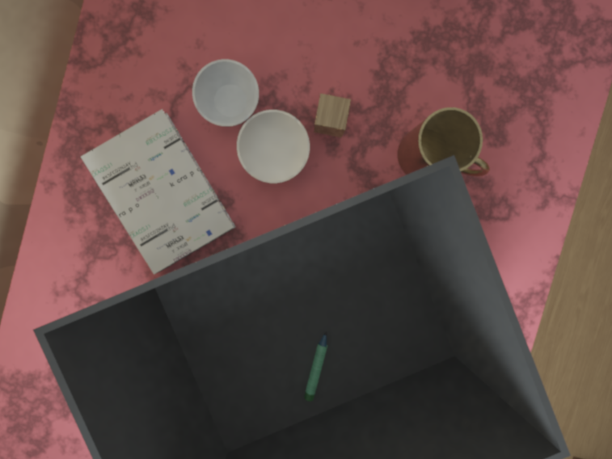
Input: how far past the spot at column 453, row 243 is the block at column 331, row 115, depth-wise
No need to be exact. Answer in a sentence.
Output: Compared with the spot at column 453, row 243, the block at column 331, row 115 is farther from the lens by 11 cm.
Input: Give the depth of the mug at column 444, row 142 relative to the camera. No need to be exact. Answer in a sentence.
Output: The mug at column 444, row 142 has a depth from the camera of 51 cm.
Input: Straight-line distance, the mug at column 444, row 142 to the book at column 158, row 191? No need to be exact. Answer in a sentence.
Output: The vector from the mug at column 444, row 142 to the book at column 158, row 191 has a length of 43 cm.
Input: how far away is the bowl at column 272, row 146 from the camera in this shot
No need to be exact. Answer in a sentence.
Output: The estimated depth of the bowl at column 272, row 146 from the camera is 51 cm.
